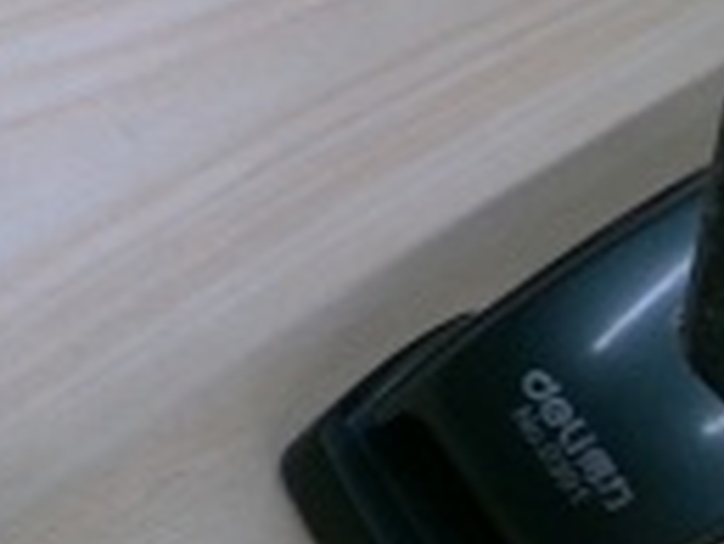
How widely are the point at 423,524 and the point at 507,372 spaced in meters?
0.032

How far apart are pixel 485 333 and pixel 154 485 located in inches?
2.38

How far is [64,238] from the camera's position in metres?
0.215

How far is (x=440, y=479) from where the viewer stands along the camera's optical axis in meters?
0.200

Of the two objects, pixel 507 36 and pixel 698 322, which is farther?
pixel 507 36

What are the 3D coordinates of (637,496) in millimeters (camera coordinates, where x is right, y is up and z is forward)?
(37, -31, 182)

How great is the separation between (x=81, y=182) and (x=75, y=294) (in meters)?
0.023

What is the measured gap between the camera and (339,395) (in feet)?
0.729

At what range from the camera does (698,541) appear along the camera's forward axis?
0.604 ft

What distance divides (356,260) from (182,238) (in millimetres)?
34

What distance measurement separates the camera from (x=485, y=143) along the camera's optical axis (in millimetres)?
261

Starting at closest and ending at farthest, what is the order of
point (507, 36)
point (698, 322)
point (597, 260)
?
point (698, 322)
point (597, 260)
point (507, 36)

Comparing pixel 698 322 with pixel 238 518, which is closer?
pixel 698 322

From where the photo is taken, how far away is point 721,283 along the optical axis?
11.1 centimetres

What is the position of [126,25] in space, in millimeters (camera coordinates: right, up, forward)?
(-48, 50, 240)

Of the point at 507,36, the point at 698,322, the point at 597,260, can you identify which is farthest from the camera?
the point at 507,36

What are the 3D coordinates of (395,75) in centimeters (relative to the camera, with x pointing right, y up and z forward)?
(0.6, 4.1, 26.0)

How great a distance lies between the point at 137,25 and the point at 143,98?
0.058 ft

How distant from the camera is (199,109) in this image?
238mm

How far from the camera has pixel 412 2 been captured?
0.272 metres

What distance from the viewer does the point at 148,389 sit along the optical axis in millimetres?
208

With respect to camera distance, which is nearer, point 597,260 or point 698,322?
point 698,322

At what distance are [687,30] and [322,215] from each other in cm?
11.2
